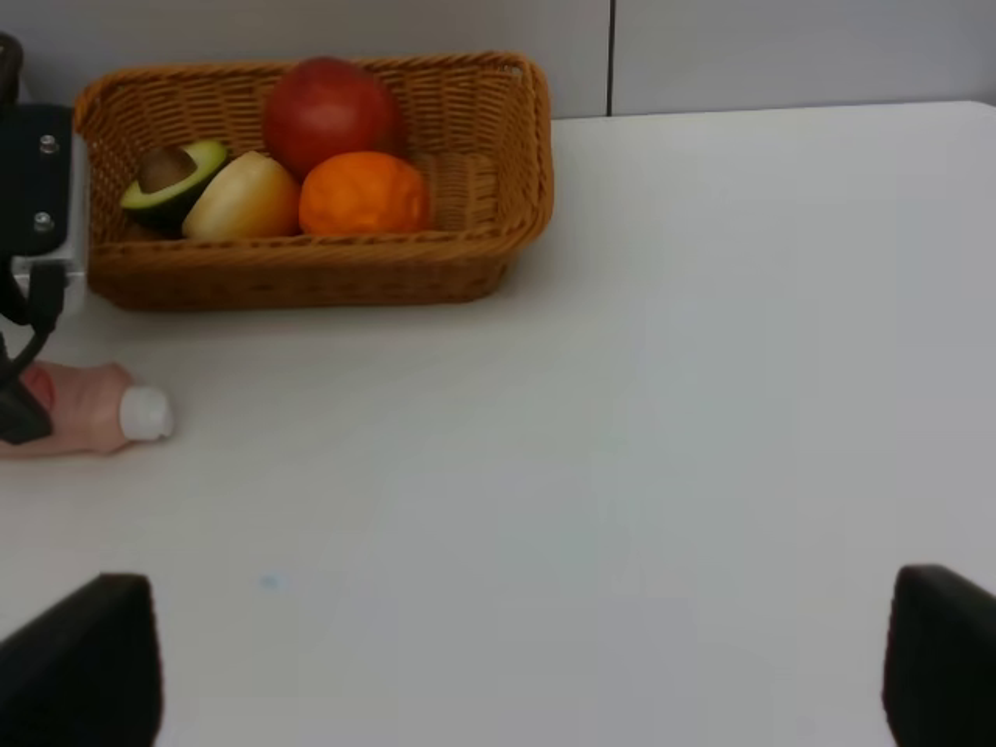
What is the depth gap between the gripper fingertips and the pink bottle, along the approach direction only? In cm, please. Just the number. 32.1
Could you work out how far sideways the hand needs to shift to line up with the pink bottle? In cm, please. left 19.6
